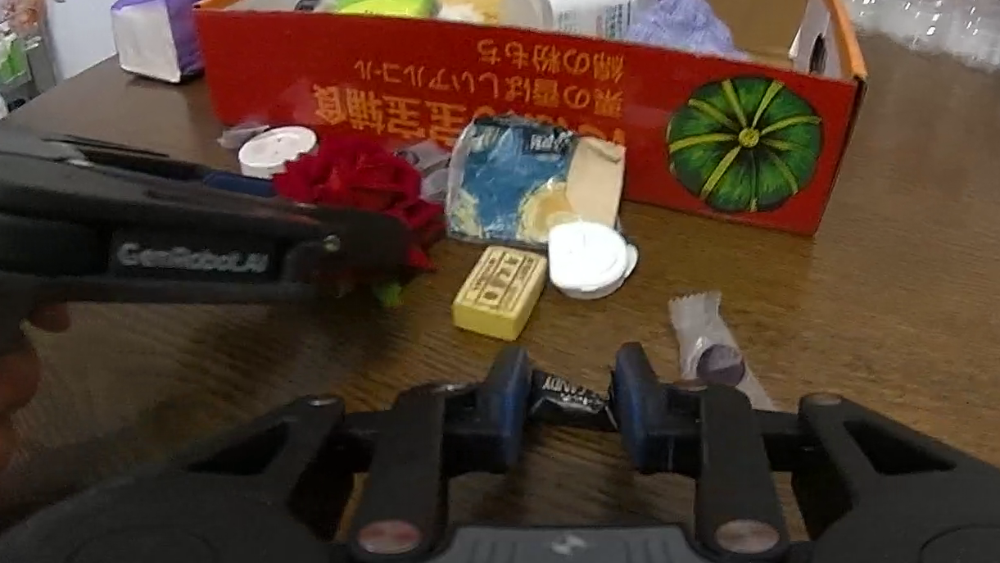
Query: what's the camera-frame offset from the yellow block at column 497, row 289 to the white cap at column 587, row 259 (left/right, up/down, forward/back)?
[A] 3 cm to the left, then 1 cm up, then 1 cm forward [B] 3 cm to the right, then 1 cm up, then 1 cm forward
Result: B
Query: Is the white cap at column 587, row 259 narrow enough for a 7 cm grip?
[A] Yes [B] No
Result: A
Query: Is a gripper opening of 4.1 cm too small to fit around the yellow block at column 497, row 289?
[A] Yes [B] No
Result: B
